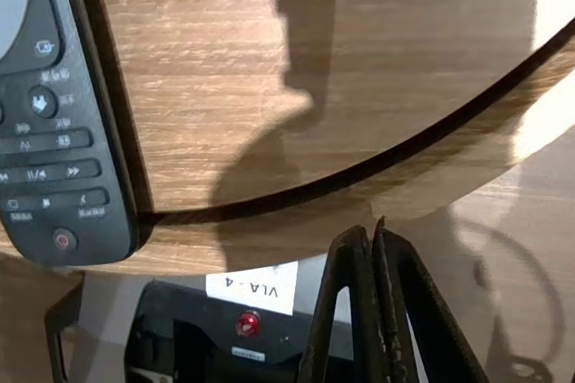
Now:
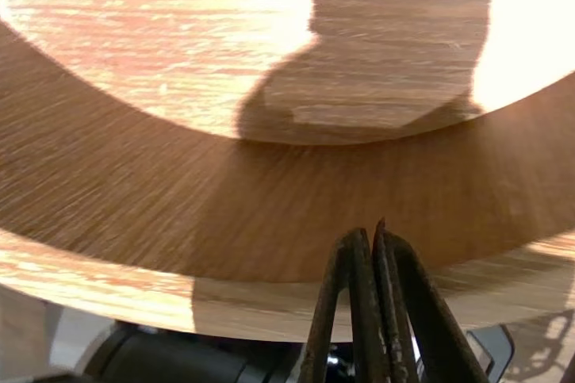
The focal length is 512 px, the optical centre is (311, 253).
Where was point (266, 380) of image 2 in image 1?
out of view
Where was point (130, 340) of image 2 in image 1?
out of view
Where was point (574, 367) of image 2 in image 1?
out of view
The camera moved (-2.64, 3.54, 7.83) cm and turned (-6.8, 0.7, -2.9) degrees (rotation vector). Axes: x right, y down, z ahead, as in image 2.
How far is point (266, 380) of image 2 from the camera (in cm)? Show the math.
Match in image 1: out of view, so can't triangulate
Estimated depth ≈ 42.1 cm
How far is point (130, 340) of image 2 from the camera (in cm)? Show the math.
Match in image 1: out of view, so can't triangulate
Estimated depth ≈ 42.9 cm
